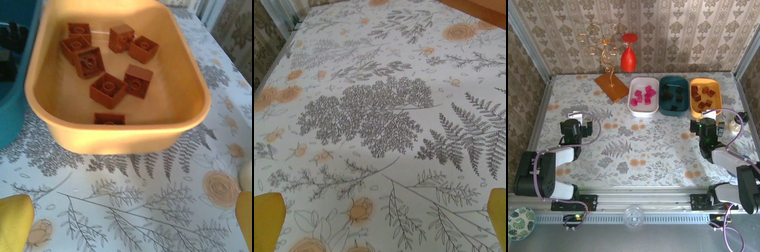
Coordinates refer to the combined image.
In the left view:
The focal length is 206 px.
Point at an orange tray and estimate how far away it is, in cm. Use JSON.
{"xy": [120, 133], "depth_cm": 15.8}
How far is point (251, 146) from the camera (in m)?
0.25
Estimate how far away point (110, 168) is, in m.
0.20
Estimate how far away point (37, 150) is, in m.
0.20
